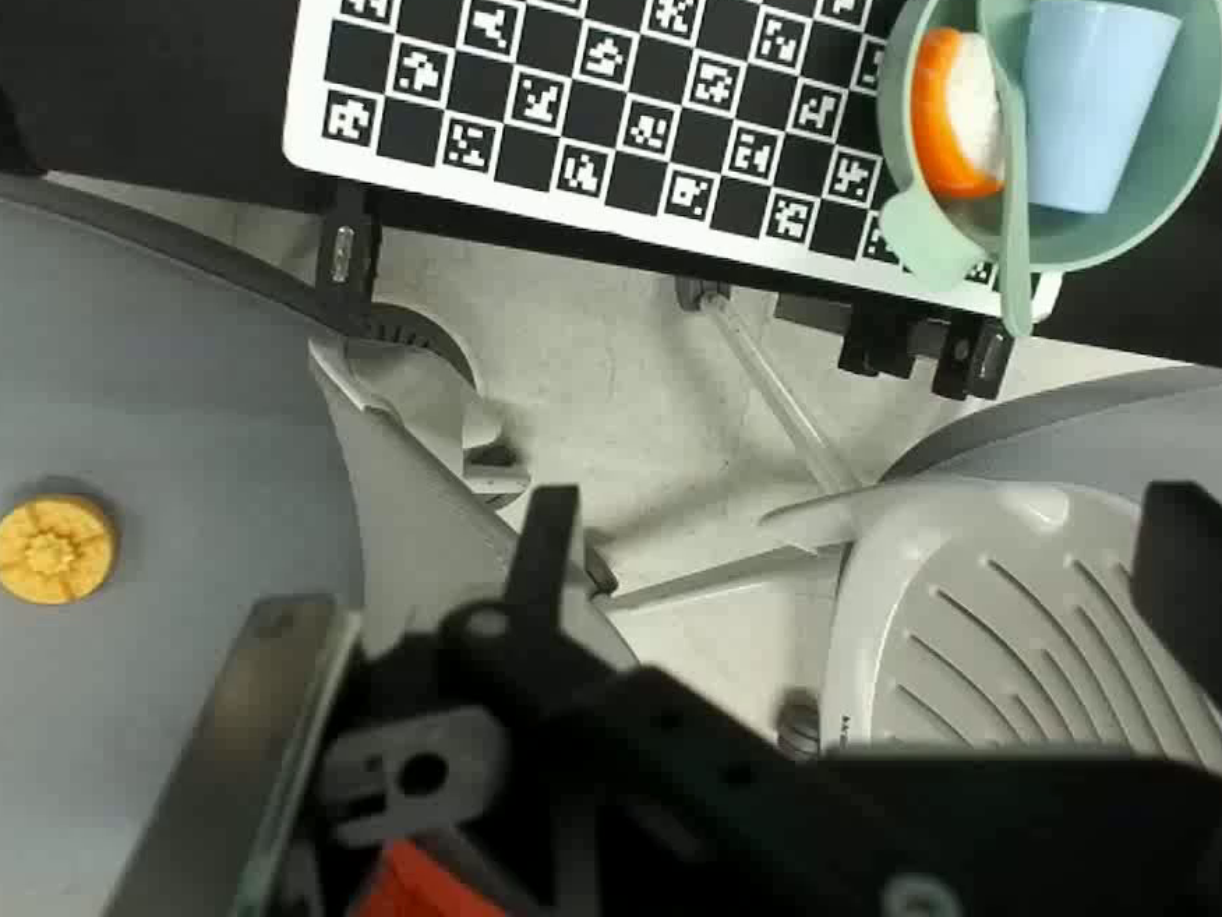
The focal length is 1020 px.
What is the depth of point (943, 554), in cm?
67.0
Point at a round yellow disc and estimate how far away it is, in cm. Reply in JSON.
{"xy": [53, 535], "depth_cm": 67.7}
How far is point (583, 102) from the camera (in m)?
0.43
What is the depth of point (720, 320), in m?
1.23
